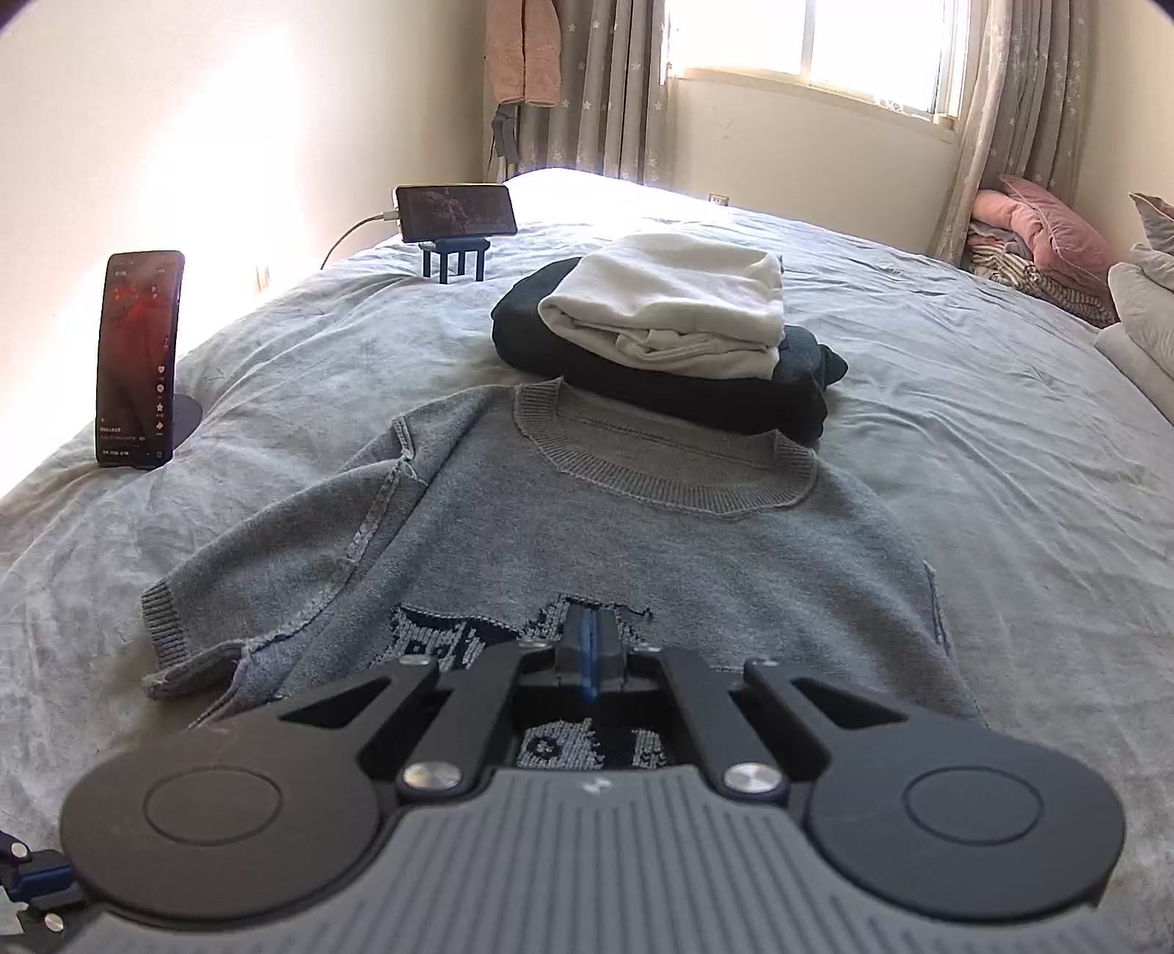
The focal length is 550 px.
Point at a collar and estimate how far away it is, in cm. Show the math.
Location: (661, 470)
Edge pixels: (513, 420), (810, 491)
Apparent size = sqrt((810 - 513)**2 + (491 - 420)**2) = 305 px
Real size ~ 20.1 cm
Distance = focal length * real size / apparent size = 550 * 20.1 / 305 = 36.2 cm
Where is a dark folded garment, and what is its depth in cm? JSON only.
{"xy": [660, 381], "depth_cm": 38.8}
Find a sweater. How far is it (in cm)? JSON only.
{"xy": [624, 544], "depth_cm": 28.4}
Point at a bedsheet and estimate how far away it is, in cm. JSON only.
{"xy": [991, 441], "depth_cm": 42.2}
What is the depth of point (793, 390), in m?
0.360
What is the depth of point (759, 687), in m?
0.080
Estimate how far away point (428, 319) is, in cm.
50.7
